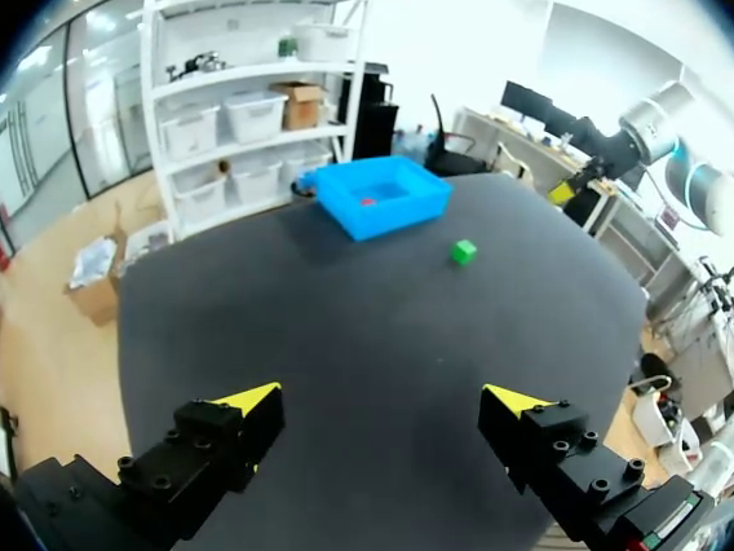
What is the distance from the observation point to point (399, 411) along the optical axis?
0.274 m

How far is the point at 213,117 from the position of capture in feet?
3.275

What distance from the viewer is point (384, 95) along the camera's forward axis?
65.31 inches

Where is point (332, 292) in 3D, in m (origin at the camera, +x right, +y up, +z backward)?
(-0.048, -0.024, -0.379)

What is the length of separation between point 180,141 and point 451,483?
1522 mm

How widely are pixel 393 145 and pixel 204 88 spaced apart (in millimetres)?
1468

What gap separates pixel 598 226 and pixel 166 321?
300.3cm

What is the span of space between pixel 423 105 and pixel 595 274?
7.540 ft

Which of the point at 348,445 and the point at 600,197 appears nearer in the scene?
the point at 348,445

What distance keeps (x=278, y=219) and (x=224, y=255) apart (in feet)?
0.428

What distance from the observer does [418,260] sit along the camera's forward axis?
45.2 cm

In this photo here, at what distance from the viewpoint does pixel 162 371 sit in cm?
24.8

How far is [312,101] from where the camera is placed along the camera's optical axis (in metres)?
1.264

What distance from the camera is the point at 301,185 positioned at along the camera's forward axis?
150.8 centimetres

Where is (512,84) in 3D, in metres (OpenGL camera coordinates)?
(1.655, 2.278, -2.282)

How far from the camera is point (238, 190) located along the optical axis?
1.400m

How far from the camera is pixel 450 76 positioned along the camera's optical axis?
207.2cm

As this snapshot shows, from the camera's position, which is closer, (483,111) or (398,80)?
(398,80)

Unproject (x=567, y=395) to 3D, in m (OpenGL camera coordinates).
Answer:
(0.297, -0.175, -0.294)

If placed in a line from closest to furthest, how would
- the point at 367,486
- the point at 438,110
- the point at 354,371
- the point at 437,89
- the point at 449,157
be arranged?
the point at 367,486, the point at 354,371, the point at 438,110, the point at 449,157, the point at 437,89

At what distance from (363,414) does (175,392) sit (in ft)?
0.731

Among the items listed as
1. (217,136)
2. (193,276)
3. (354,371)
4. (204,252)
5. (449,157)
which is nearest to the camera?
(354,371)
